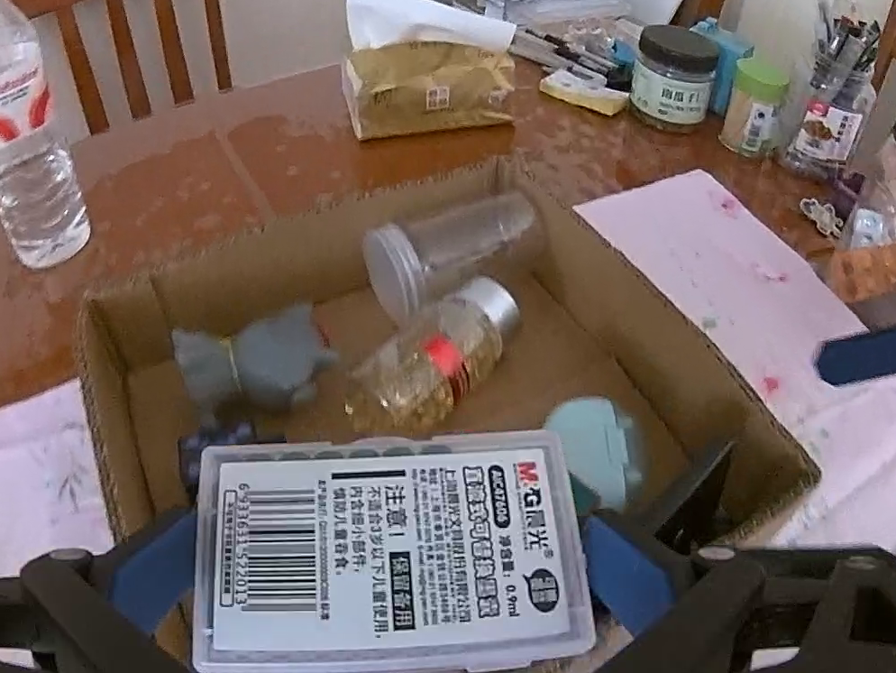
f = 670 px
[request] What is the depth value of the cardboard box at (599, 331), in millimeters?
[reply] around 344 mm
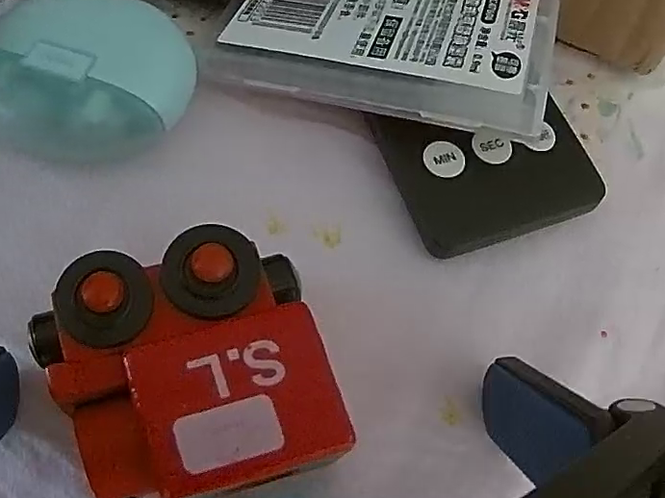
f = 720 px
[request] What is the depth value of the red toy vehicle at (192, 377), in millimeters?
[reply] around 122 mm
